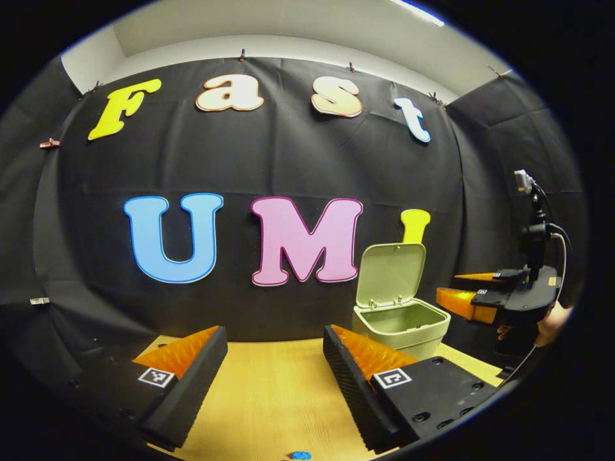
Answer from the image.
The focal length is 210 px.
Query: Any idea how far the light wooden tabletop at 271,393 is from the spot at pixel 352,241?
Result: Straight line: 57.6 centimetres.
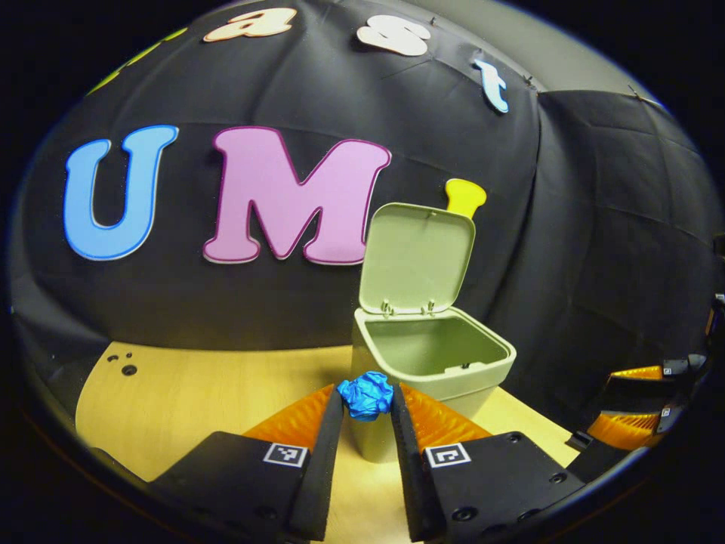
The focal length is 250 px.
Query: Any idea how far the spot at pixel 302,144 is from the crumpled paper at 366,396?
Result: Straight line: 45.0 centimetres.
